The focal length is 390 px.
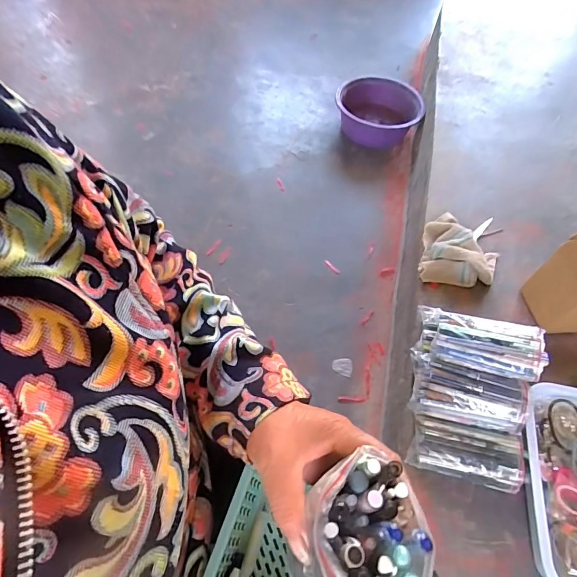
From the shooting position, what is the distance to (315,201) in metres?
1.17

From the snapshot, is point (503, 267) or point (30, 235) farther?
point (503, 267)

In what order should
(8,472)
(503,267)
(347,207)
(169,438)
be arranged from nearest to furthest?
(8,472)
(169,438)
(503,267)
(347,207)

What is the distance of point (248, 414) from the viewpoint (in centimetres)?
27.5

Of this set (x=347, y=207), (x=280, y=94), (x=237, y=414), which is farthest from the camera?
(x=280, y=94)

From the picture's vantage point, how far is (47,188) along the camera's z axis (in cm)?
17.7

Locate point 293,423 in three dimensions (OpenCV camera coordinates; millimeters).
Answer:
(4, 92, 264)

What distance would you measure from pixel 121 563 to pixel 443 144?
1.08m

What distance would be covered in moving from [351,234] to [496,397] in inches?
24.25

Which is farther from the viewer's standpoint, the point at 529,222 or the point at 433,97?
the point at 433,97

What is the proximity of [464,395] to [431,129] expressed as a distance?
2.719ft

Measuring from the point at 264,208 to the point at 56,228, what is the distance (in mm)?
1013

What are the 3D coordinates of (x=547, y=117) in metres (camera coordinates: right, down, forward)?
(0.733, -0.482, 1.090)

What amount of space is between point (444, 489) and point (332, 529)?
0.48 m

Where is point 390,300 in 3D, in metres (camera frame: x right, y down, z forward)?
(0.256, 0.031, 0.969)

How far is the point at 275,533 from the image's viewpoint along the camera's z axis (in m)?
0.33

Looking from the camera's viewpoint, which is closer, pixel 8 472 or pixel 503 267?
pixel 8 472

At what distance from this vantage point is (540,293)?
68.7 centimetres

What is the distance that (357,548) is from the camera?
0.672 feet

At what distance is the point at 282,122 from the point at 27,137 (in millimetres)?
1310

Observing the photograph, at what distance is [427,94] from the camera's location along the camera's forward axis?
1.24 metres

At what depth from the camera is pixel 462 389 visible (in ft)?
1.95

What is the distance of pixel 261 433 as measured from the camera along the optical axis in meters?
0.26
